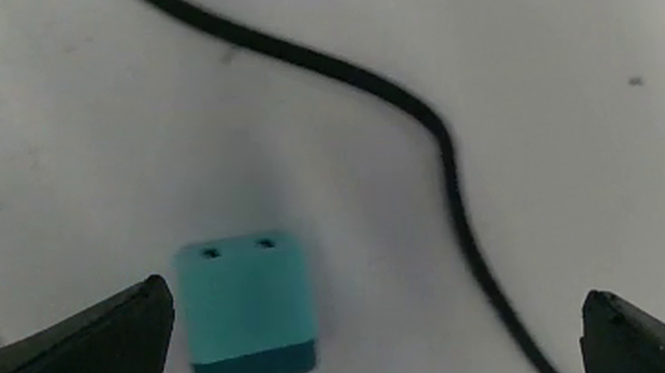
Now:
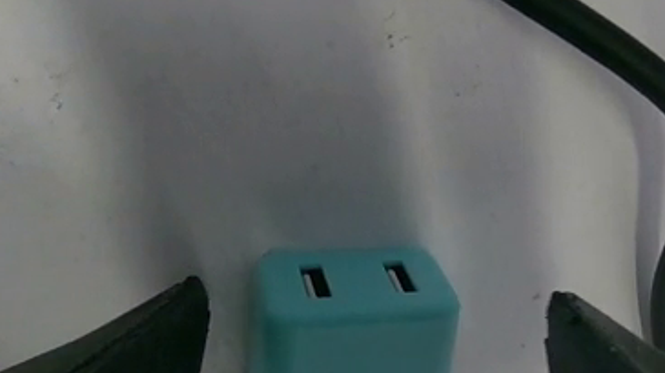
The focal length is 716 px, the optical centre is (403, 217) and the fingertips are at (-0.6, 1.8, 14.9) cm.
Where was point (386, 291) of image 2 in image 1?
[253, 248]
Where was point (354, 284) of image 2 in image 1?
[233, 249]
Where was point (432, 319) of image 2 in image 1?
[283, 258]
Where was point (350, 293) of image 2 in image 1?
[230, 253]
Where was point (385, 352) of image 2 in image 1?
[258, 284]
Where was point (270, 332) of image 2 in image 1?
[183, 285]
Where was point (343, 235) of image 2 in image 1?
[230, 229]
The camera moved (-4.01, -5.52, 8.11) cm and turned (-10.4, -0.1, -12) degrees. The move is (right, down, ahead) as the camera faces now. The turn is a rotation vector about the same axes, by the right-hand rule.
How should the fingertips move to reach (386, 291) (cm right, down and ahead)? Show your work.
Match in image 1: (253, 248)
Lens distortion: small
Corrected for the turn = (253, 248) rotated by (10.4, 0.1, 12) degrees = (263, 86)
Shift in y = 86 - 291 = -205 px
Pixels from centre = 86 - 217 = -131 px
Depth = (focal length * move down - pixels from centre * move ahead) / shift = (716 * (-5.52) - (-131) * 8.11) / (-205) = (-3952.32 - (-1062.41)) / (-205) = -2889.91 / (-205) = 14.1 cm
Right of the camera = (x - centre x) * depth / focal length = (386 - 403) * 14.1 / 716 = -0.3 cm
Down from the camera = (y - centre y) * depth / focal length = (291 - 217) * 14.1 / 716 = 1.5 cm
Offset = (right, down, depth) - fingertips = (-0.3, 1.5, 14.1) - (-0.6, 1.8, 14.9) = (0.3, -0.3, -0.8) cm
Between the fingers? yes
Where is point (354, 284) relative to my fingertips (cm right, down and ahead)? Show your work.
Match in image 1: (233, 249)
Lens distortion: small
Corrected for the turn = (233, 249) rotated by (10.4, 0.1, 12) degrees = (243, 83)
Shift in y = 83 - 284 = -201 px
Pixels from centre = 83 - 217 = -134 px
Depth = (focal length * move down - pixels from centre * move ahead) / shift = (716 * (-5.52) - (-134) * 8.11) / (-201) = (-3952.32 - (-1086.74)) / (-201) = -2865.58 / (-201) = 14.3 cm
Right of the camera = (x - centre x) * depth / focal length = (354 - 403) * 14.3 / 716 = -1.0 cm
Down from the camera = (y - centre y) * depth / focal length = (284 - 217) * 14.3 / 716 = 1.3 cm
Offset = (right, down, depth) - fingertips = (-1.0, 1.3, 14.3) - (-0.6, 1.8, 14.9) = (-0.4, -0.5, -0.6) cm
Between the fingers? yes
